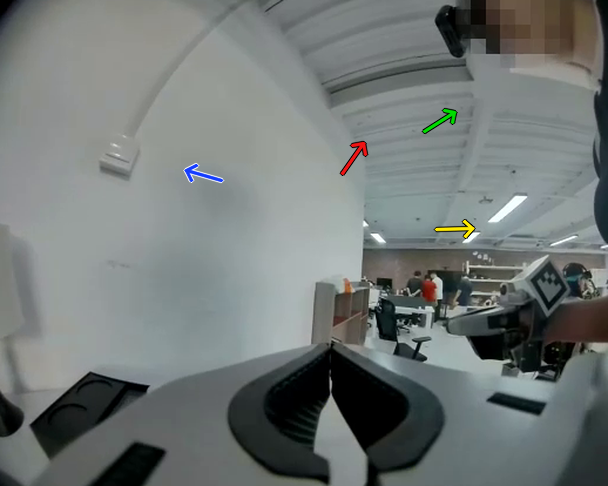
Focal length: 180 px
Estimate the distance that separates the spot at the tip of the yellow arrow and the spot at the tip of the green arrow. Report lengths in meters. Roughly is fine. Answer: 3.8 m.
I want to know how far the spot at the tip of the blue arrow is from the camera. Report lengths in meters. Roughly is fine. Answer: 0.5 m.
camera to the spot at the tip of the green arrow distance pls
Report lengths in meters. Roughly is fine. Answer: 1.1 m.
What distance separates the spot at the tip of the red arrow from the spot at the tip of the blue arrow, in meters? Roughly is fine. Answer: 2.1 m.
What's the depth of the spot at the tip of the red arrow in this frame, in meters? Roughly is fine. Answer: 1.9 m.
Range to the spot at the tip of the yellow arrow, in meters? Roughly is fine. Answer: 3.4 m.
